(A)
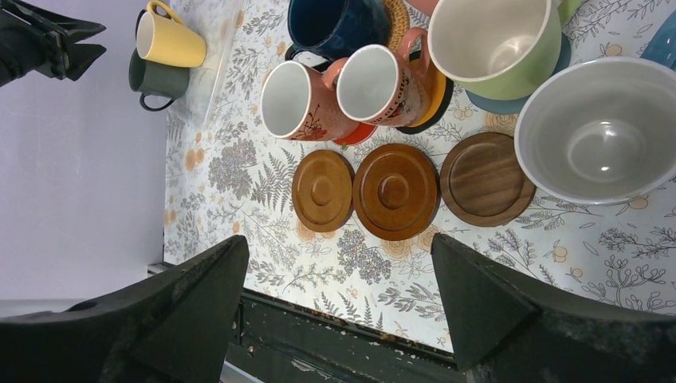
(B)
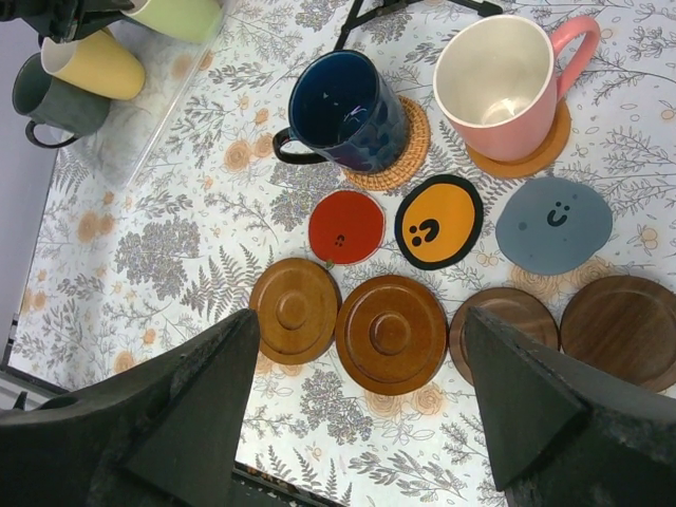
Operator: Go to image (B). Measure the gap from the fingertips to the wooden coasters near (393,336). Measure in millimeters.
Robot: Looks like 279 millimeters.
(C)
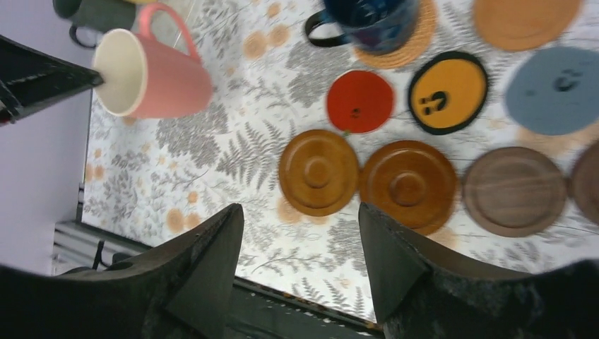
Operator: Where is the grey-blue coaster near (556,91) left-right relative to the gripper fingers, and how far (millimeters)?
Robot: Something like 244 millimeters to the right.
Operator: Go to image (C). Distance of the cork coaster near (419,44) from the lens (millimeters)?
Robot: That's 340 millimeters.
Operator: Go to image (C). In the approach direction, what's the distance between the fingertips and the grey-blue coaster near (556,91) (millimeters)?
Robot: 164 millimeters ahead.
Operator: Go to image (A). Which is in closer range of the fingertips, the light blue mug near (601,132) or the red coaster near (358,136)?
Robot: It's the light blue mug.
